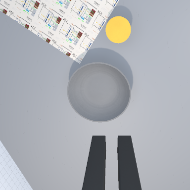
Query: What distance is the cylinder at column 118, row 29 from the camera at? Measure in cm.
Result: Depth: 35.3 centimetres.
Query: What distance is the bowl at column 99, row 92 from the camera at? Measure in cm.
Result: Depth: 43.1 centimetres.
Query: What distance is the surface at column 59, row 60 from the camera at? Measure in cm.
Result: Depth: 42.0 centimetres.
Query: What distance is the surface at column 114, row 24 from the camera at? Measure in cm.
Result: Depth: 35.1 centimetres.
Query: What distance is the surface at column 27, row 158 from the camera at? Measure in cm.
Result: Depth: 54.3 centimetres.
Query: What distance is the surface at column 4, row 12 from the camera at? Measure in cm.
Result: Depth: 39.7 centimetres.
